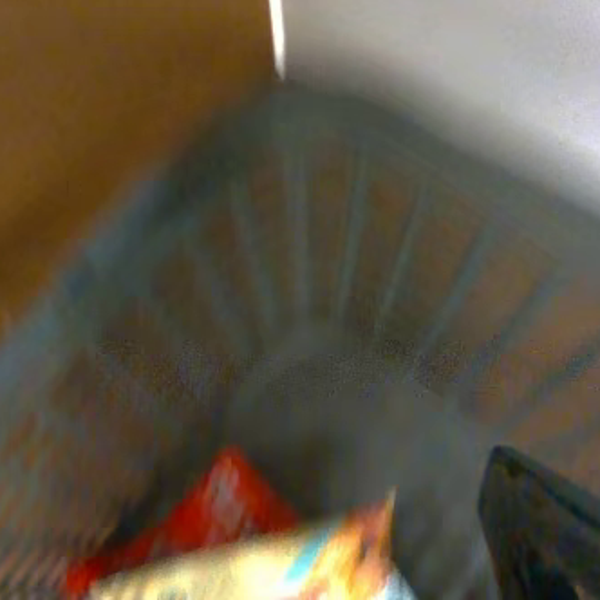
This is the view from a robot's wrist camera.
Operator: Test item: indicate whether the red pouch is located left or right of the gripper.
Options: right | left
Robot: right
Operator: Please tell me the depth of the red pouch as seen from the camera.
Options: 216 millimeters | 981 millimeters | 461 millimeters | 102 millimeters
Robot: 461 millimeters
